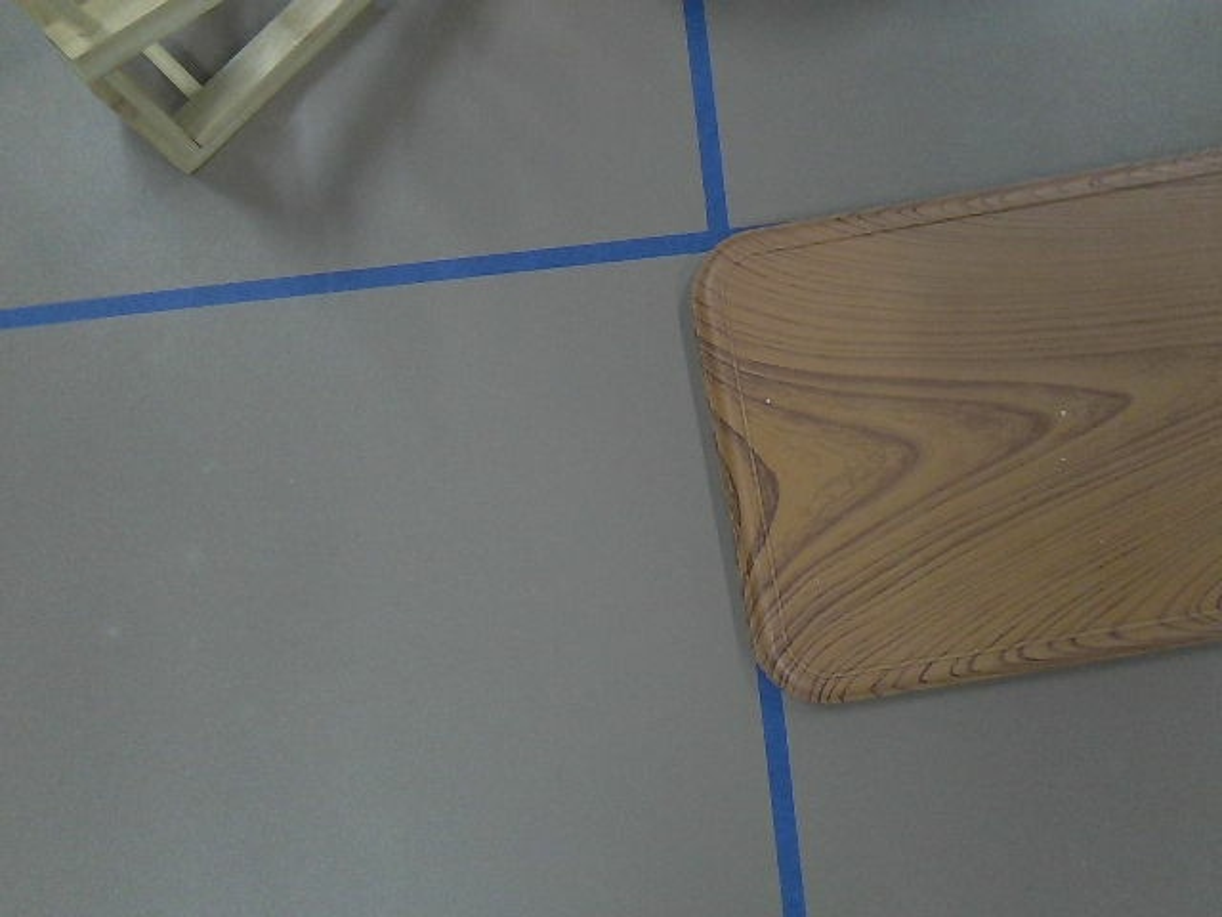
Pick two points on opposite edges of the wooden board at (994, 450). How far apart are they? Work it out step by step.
Real span ≈ 21.4 cm
Edge pixels: (951, 198), (1032, 669)
Span in the image = √((1032 - 951)² + (669 - 198)²) = 478 px
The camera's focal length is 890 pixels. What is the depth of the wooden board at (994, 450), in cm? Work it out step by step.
Depth = focal length × real span / span in the image = 890 × 21.4 / 478 = 39.8 cm
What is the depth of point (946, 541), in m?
0.392
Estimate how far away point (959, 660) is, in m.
0.387
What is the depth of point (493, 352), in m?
0.424
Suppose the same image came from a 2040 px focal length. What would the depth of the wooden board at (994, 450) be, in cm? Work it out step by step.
Depth = focal length × real span / span in the image = 2040 × 21.4 / 478 = 91.3 cm
